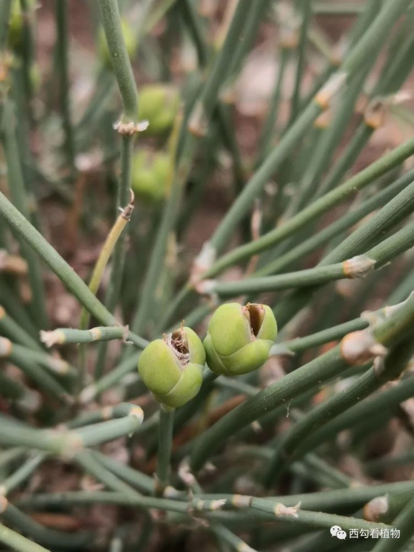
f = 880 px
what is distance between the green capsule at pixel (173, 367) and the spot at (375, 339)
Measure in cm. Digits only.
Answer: 2
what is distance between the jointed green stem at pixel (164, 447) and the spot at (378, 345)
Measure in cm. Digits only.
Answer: 3
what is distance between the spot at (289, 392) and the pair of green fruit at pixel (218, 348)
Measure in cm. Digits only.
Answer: 1
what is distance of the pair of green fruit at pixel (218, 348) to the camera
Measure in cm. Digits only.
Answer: 9
